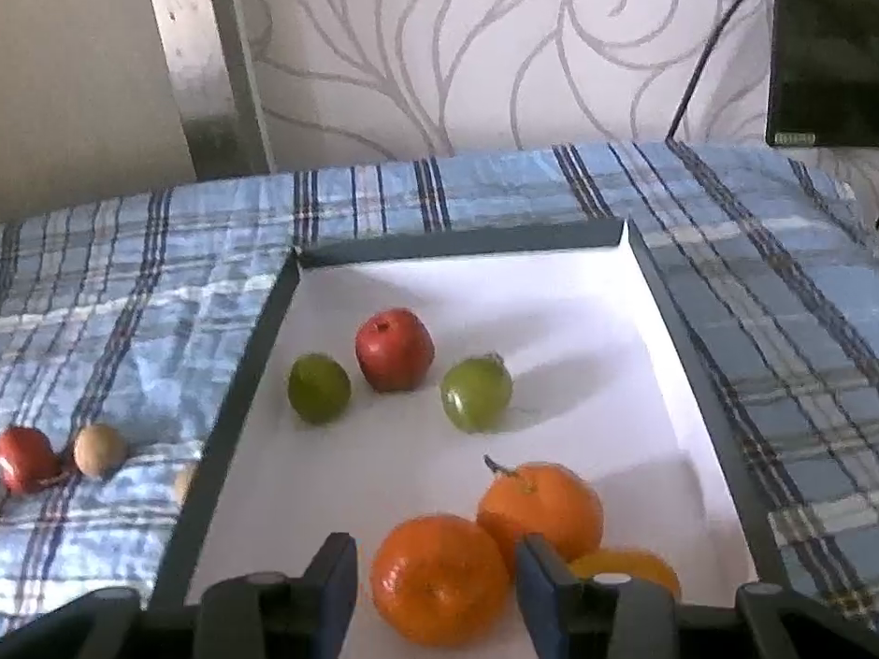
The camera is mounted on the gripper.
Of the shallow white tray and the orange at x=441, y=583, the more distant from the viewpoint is the shallow white tray.
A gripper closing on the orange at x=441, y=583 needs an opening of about 4.0 centimeters.
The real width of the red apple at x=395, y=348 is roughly 3.2 centimeters.
